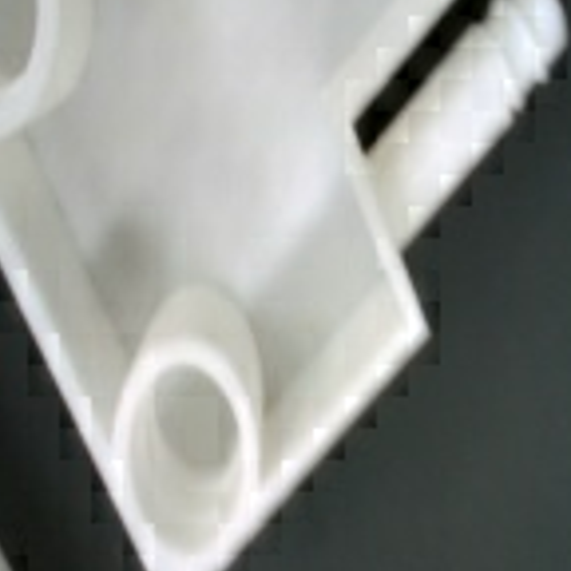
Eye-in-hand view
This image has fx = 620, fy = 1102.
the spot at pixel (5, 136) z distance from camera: 13.6 cm.
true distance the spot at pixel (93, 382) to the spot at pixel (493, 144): 10.5 cm.
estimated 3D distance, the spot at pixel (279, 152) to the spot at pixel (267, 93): 0.9 cm.
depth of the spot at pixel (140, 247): 16.4 cm.
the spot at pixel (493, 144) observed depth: 16.2 cm.
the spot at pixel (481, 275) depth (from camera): 16.6 cm.
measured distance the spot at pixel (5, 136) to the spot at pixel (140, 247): 3.7 cm.
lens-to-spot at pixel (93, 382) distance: 14.6 cm.
